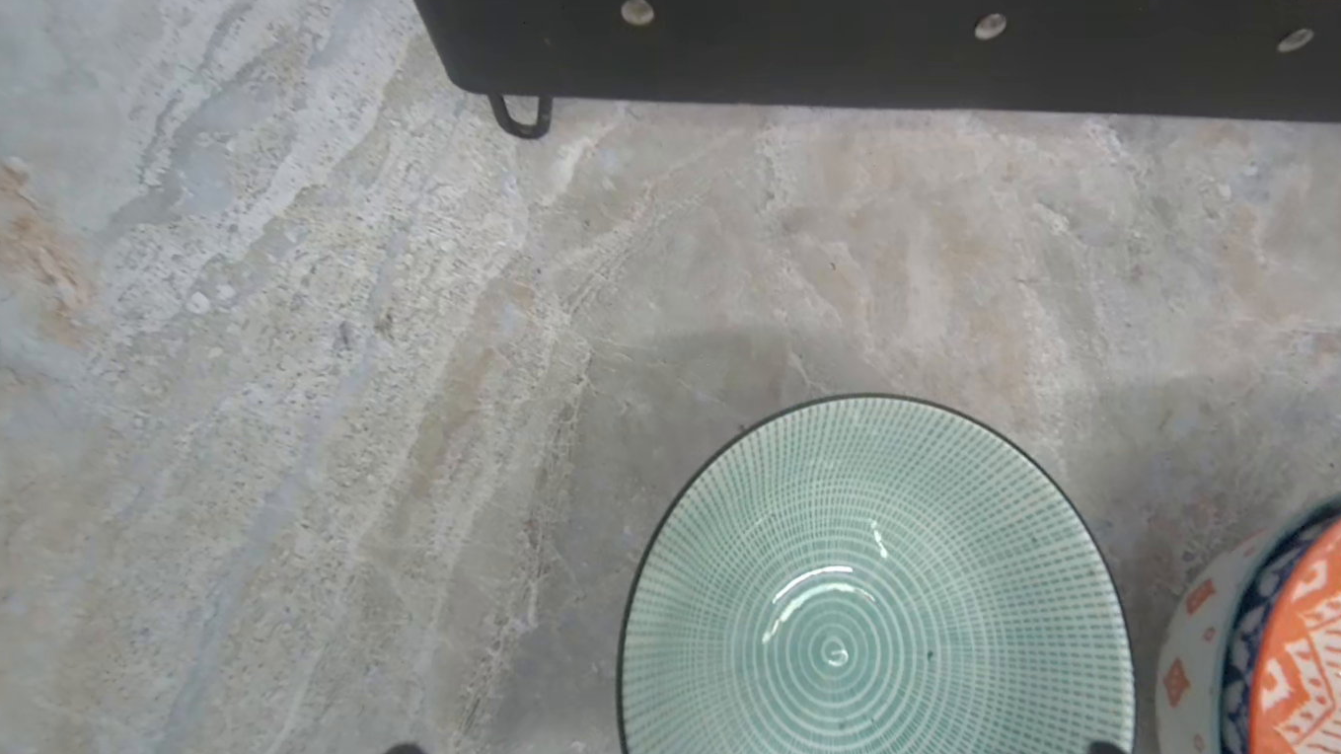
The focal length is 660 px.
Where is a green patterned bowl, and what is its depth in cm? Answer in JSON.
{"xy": [878, 657], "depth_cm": 19.0}
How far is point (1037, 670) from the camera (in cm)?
16.0
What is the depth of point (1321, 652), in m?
0.192
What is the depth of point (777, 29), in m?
0.178
